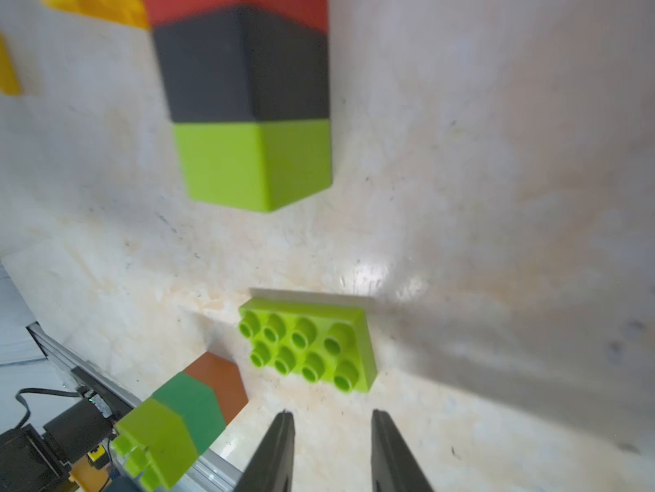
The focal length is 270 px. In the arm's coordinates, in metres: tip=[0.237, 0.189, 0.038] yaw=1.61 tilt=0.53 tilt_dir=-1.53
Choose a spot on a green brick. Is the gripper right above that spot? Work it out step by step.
Green brick: at (310, 340)
Spot straight below the gripper: (356, 384)
Error right in the image ≈ -0.020 m
Error up in the image ≈ 0.012 m
Image right, in the arm's axes = (cos(yaw), sin(yaw)) = (cos(1.61), sin(1.61)) = (-0.039, 0.999)
Image up, in the arm's axes = (-sin(yaw), cos(yaw)) = (-0.999, -0.039)
Move = error right × image right + error up × image up = -0.020 × (-0.039, 0.999) + 0.012 × (-0.999, -0.039) = (-0.011, -0.020) m
New position = tip + move = (0.237, 0.189) + (-0.011, -0.020) = (0.226, 0.169) m
Length of the move = √((-0.011)² + (-0.020)²) = 0.023 m
Lined up (within 0.02 m)? 0.023 ≥ 0.02, so no
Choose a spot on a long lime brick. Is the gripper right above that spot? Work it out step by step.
Long lime brick: at (250, 165)
Spot straight below the gripper: (356, 384)
Error right in the image ≈ -0.020 m
Error up in the image ≈ 0.077 m
Image right, in the arm's axes = (cos(yaw), sin(yaw)) = (cos(1.61), sin(1.61)) = (-0.039, 0.999)
Image up, in the arm's axes = (-sin(yaw), cos(yaw)) = (-0.999, -0.039)
Move = error right × image right + error up × image up = -0.020 × (-0.039, 0.999) + 0.077 × (-0.999, -0.039) = (-0.076, -0.023) m
New position = tip + move = (0.237, 0.189) + (-0.076, -0.023) = (0.161, 0.166) m
Length of the move = √((-0.076)² + (-0.023)²) = 0.079 m
Lined up (within 0.02 m)? 0.079 ≥ 0.02, so no
